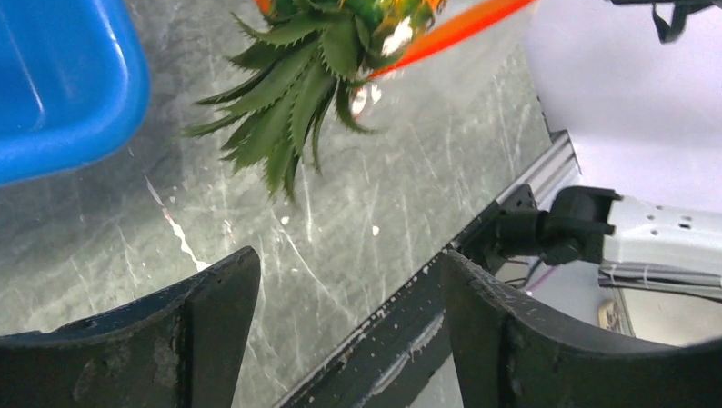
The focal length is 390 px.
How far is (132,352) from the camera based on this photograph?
0.223 ft

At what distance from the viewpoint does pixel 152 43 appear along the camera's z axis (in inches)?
11.85

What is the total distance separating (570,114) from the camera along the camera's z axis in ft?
2.276

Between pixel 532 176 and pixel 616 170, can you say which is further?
pixel 616 170

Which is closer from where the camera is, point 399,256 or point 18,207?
point 18,207

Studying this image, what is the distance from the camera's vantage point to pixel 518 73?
0.630 metres

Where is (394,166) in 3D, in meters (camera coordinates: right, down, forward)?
(0.038, -0.042, 0.446)

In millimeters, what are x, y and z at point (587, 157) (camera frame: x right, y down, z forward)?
(417, -85, 711)

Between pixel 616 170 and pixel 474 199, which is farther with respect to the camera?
pixel 616 170

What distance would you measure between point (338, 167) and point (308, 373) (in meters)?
0.199

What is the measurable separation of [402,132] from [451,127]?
0.300 feet

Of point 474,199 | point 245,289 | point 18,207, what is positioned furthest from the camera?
point 474,199

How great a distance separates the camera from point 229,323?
11.5cm

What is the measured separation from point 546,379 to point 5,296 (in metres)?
0.307

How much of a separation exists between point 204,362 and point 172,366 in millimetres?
17

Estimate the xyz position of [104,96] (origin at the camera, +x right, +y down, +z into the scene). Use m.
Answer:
(-0.115, -0.048, 0.176)

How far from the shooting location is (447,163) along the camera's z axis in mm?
503

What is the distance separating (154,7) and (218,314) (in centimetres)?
29.4

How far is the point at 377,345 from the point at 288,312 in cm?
11.3

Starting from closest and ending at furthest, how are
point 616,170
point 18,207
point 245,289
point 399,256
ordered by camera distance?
point 245,289, point 18,207, point 399,256, point 616,170

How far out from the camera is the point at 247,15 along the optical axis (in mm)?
351

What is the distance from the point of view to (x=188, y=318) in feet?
0.291

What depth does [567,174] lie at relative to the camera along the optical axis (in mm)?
701
